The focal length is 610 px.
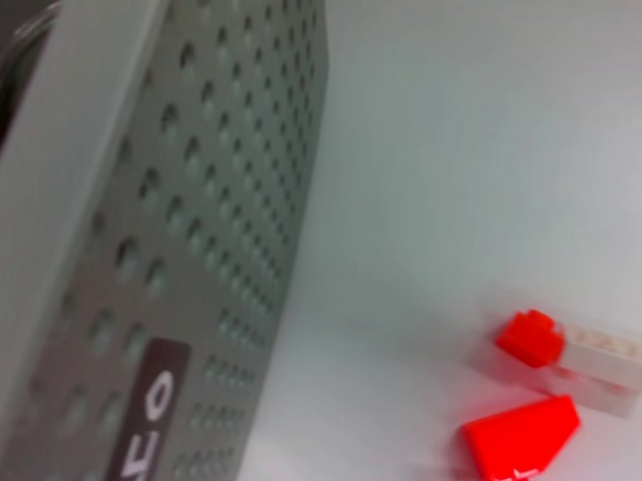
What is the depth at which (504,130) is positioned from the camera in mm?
218

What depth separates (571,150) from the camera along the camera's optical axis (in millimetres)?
214

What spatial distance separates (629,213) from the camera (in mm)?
206

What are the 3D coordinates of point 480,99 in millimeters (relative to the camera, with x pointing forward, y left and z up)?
(222, -60, 53)

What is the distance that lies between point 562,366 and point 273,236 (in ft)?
0.313

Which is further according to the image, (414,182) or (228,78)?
(414,182)

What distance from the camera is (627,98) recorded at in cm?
21.7

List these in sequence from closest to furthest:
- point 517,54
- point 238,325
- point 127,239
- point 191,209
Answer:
point 127,239 → point 191,209 → point 238,325 → point 517,54

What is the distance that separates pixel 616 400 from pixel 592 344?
2.3 centimetres

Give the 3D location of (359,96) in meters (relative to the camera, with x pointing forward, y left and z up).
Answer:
(0.227, -0.017, 0.055)

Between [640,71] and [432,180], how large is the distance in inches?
3.29

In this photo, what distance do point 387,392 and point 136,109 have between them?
0.483 feet

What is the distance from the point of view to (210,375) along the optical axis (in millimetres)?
130

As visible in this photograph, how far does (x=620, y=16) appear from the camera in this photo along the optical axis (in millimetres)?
225

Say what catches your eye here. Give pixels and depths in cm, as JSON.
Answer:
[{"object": "red cap", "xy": [532, 339], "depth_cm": 18.6}, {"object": "red wedge block", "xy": [522, 441], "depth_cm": 17.9}]

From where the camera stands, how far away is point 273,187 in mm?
152

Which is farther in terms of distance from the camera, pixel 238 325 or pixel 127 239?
pixel 238 325

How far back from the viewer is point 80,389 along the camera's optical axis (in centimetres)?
7.7
